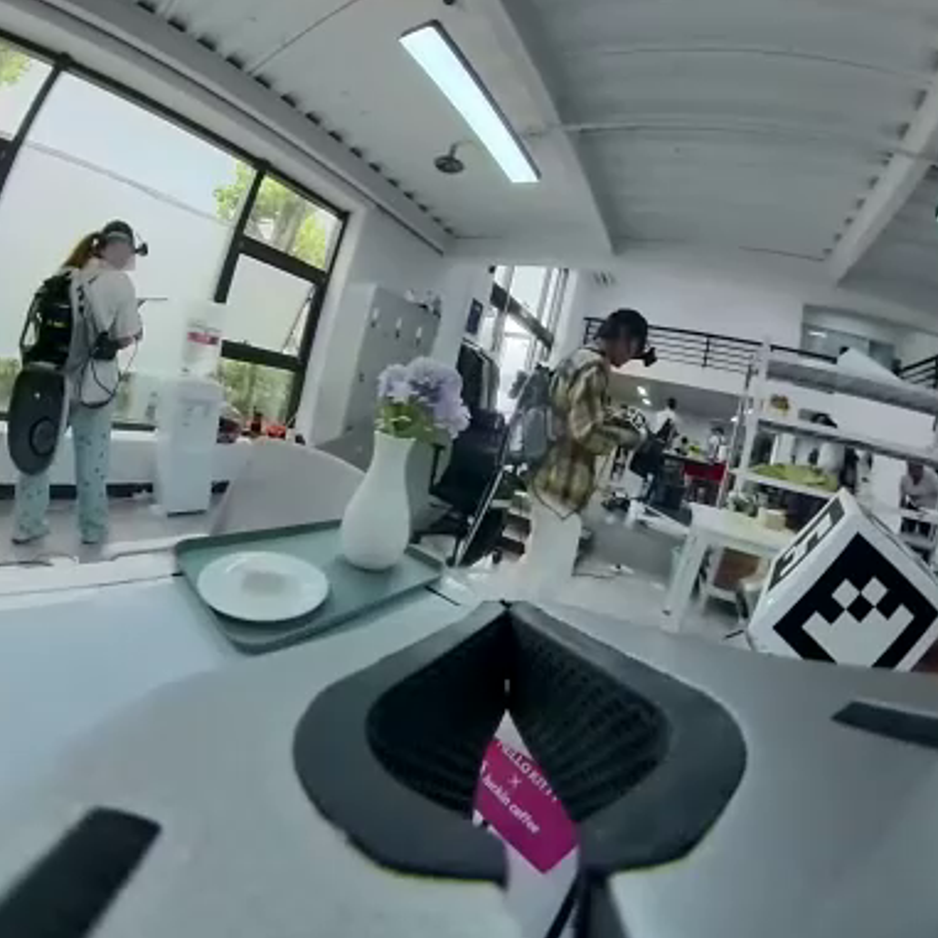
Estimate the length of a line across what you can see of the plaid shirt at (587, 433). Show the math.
Real size: about 62.4 cm
Endpoints: (571, 512), (603, 358)
Apparent size = sqrt((603 - 571)^2 + (512 - 358)^2) = 157 px
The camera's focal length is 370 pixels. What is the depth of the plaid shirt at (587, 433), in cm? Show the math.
Distance = focal length * real size / apparent size = 370 * 62.4 / 157 = 147.1 cm
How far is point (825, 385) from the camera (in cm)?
248.6
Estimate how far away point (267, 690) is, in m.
0.256
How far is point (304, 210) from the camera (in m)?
2.828
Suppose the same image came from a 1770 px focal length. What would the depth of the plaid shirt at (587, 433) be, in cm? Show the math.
Distance = focal length * real size / apparent size = 1770 * 62.4 / 157 = 703.5 cm
